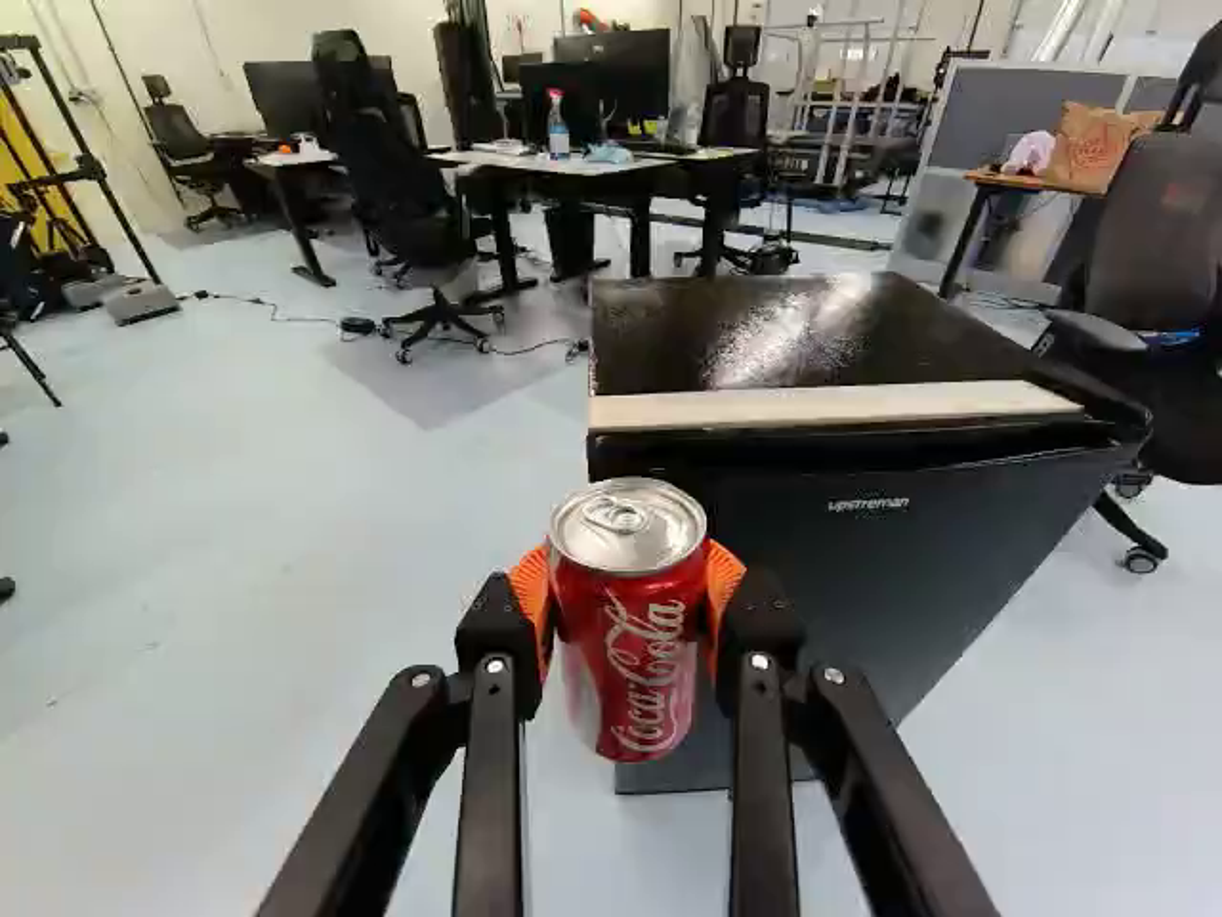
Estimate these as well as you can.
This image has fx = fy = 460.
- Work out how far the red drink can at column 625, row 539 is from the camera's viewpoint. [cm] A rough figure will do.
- 16 cm
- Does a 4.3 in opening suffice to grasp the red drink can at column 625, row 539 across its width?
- yes
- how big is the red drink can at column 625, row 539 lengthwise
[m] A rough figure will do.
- 0.11 m
